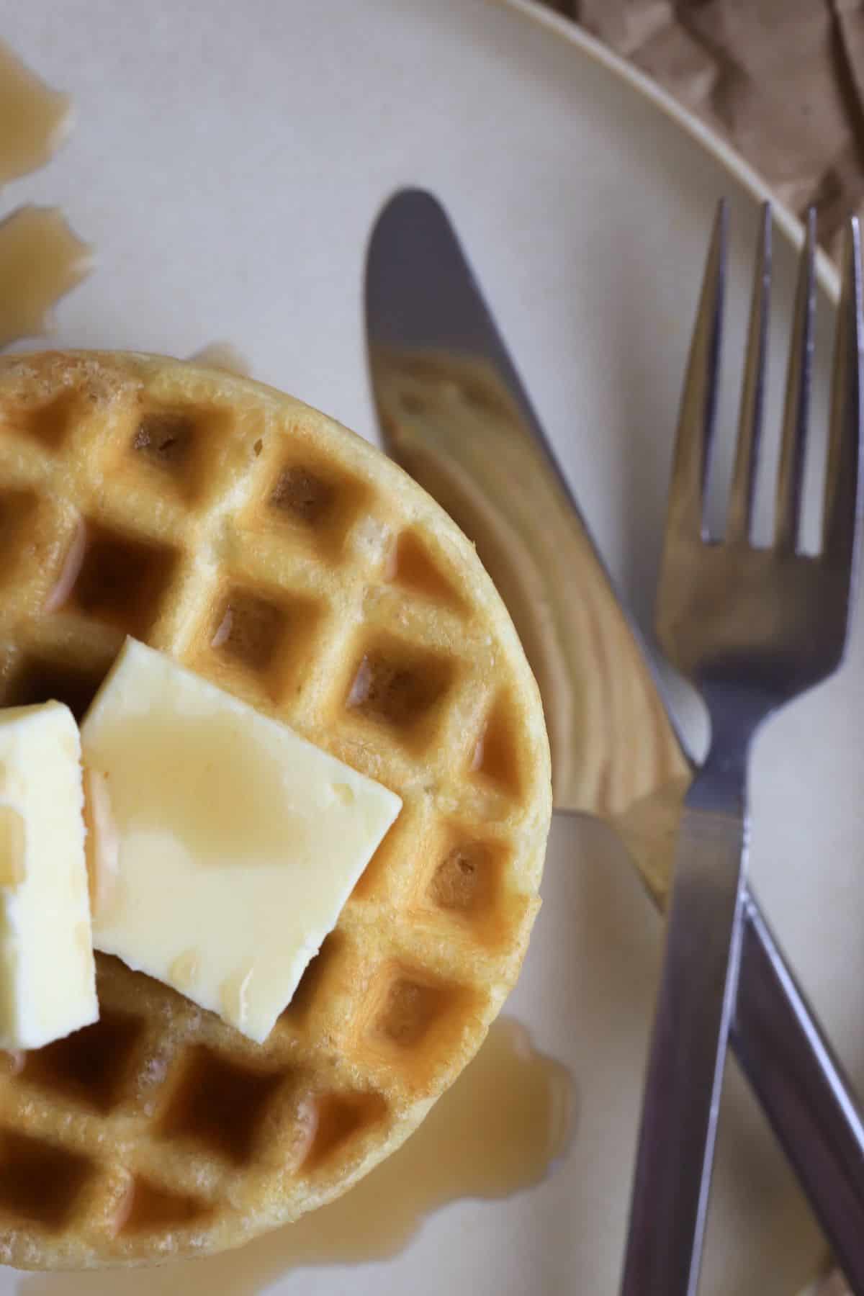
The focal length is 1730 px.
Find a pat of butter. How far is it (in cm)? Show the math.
Pixel: (222, 837)
Opposite edges: (132, 639), (284, 1004)
Size in the image = √((284 − 132)² + (1004 − 639)²) = 395 px
Real size ≈ 4.2 cm
Depth = focal length × real size / size in the image = 1730 × 4.2 / 395 = 18.4 cm
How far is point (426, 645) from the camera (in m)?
0.198
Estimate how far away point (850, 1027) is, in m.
0.239
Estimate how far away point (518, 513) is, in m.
0.238
